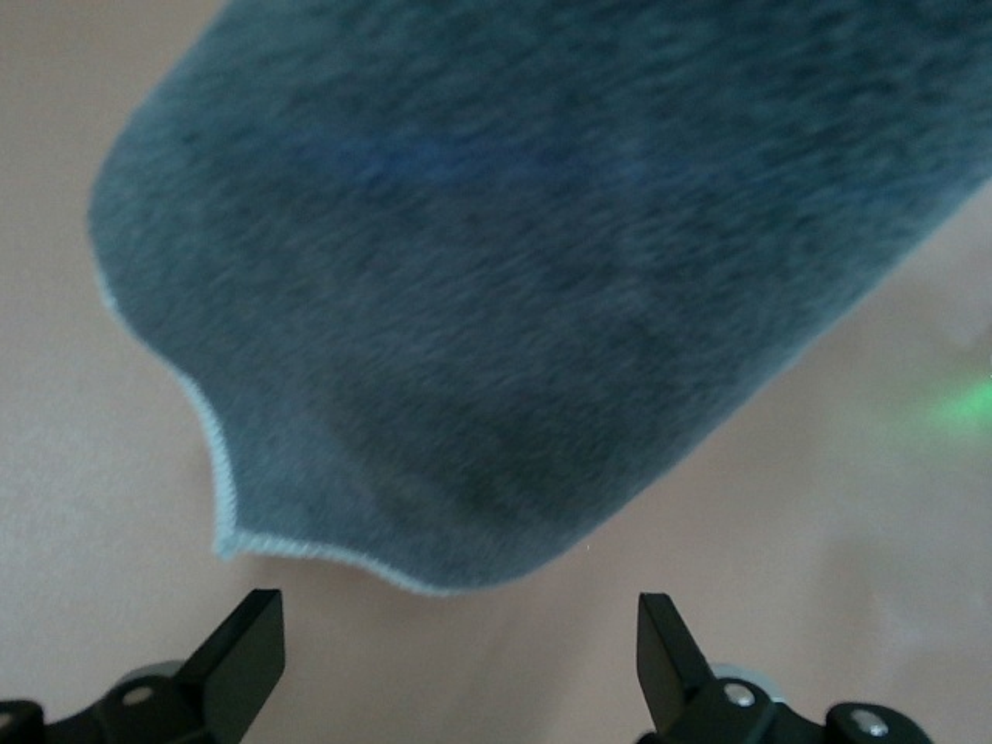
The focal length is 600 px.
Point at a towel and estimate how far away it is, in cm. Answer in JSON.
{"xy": [459, 259], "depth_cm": 12.2}
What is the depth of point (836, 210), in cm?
10.4
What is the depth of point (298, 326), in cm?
13.8
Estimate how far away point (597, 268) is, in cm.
12.0
